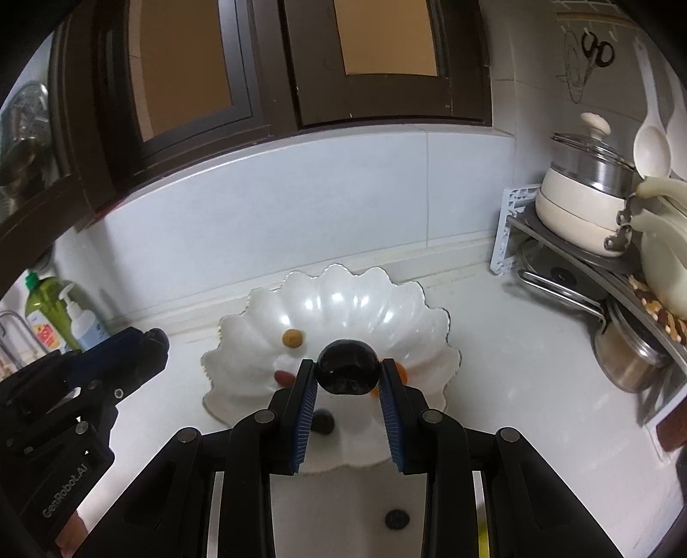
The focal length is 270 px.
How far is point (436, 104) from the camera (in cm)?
34.4
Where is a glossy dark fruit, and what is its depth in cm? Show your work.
Position in the image: (349, 368)
Opposite edges: (316, 366), (380, 367)
Apparent size = √((380 - 316)² + (367 - 366)²) = 64 px
Real size ≈ 2.8 cm
Distance = focal length · real size / apparent size = 270 · 2.8 / 64 = 11.8 cm
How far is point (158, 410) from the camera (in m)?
0.29
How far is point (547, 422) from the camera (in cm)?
21.7
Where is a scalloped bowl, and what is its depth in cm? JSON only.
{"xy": [330, 307], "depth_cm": 38.0}
